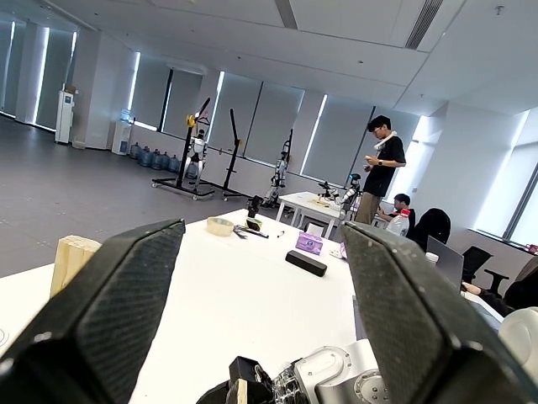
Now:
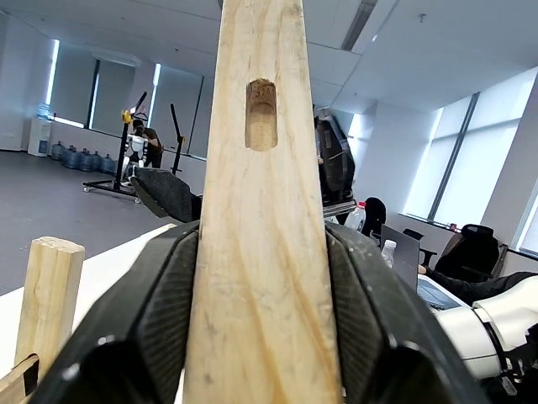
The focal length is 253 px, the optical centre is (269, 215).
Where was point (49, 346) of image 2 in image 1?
hidden
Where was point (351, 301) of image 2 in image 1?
on the gripper
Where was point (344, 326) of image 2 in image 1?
on the gripper
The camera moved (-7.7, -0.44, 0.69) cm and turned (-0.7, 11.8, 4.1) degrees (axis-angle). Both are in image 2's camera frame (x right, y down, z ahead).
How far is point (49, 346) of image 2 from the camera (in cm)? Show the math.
In image 1: hidden, so can't triangulate
Depth by eye ≈ 19.1 cm
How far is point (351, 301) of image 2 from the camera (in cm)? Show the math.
In image 1: it moves with the camera, so can't triangulate
Depth by eye ≈ 6.2 cm
